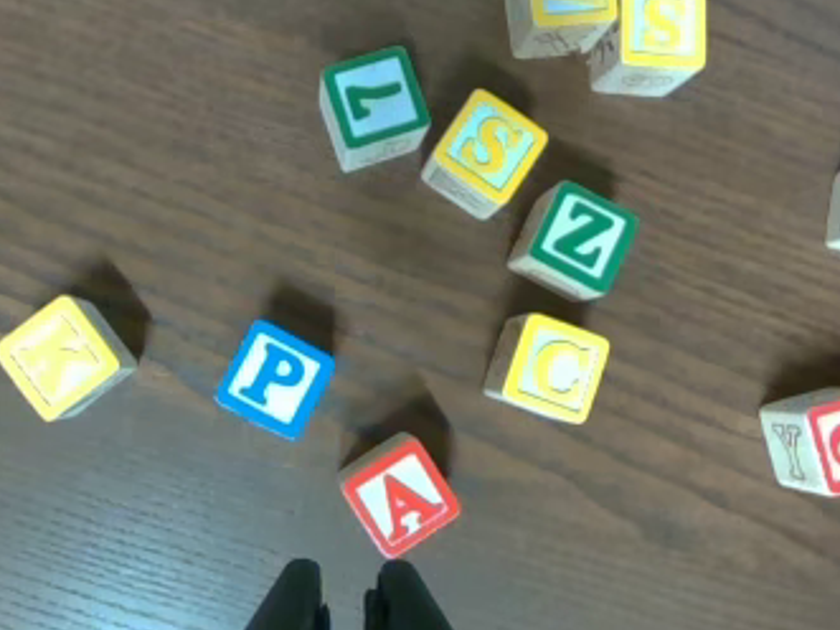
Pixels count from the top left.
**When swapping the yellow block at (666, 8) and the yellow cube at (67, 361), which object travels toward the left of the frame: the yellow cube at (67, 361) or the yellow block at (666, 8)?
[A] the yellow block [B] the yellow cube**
A

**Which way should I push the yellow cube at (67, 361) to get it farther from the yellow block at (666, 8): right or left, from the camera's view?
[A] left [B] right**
A

